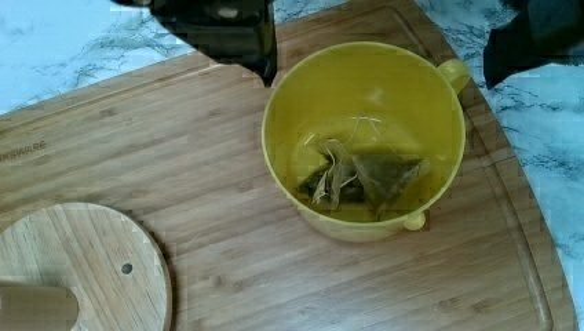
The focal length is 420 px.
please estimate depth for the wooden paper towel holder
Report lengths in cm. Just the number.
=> 27.6
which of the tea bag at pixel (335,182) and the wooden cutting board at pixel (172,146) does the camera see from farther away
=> wooden cutting board
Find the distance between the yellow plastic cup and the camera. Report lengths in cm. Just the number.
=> 28.2
